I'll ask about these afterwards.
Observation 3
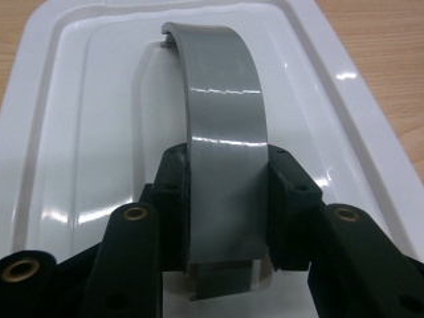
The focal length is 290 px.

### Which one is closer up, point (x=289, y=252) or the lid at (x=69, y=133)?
Point (x=289, y=252) is closer to the camera.

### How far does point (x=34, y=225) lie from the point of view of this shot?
That's 11.4 cm.

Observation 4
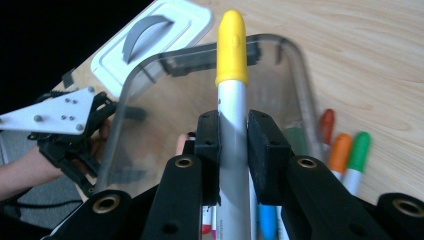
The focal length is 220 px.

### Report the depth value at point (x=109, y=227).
Estimated at 4.9 cm.

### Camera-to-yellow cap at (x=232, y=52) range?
About 12.0 cm from the camera.

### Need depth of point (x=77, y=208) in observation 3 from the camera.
Roughly 12.0 cm from the viewpoint.

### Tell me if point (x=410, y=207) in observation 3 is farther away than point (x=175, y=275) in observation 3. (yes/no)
Yes

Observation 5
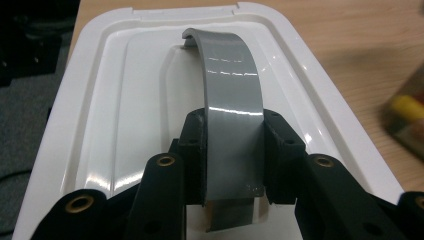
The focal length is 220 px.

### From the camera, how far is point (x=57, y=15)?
I'd say 120.7 cm.

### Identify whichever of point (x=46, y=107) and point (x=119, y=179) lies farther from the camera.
The more distant is point (x=46, y=107).

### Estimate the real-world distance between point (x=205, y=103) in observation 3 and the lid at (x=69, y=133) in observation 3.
About 8.5 cm, straight-line.

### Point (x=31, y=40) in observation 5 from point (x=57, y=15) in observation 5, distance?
Approximately 21.3 cm.

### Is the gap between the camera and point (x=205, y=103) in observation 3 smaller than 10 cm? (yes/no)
Yes

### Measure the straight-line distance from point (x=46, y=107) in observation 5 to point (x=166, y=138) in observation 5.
Just about 113.3 cm.

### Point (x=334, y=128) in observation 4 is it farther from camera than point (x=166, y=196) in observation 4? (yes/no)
Yes

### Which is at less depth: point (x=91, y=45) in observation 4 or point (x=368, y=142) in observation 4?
Point (x=368, y=142) in observation 4 is the nearer one.

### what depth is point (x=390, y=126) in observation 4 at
Around 24.3 cm.

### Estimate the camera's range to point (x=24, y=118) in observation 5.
I'd say 99.7 cm.

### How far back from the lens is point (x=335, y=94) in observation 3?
Its depth is about 15.3 cm.

